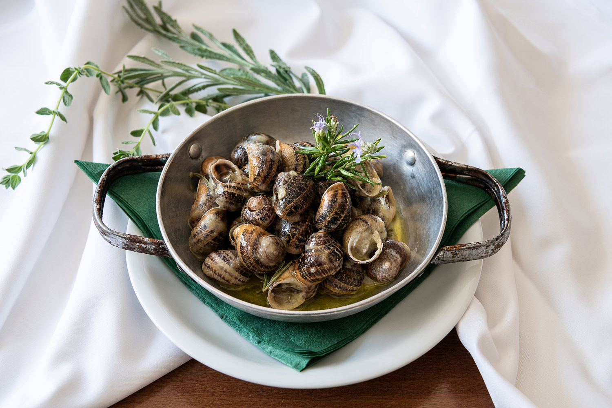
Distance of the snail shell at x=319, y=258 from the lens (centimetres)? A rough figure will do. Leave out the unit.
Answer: 37
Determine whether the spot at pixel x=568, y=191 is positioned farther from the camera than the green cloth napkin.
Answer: Yes.
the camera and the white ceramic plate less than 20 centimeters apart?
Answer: No.
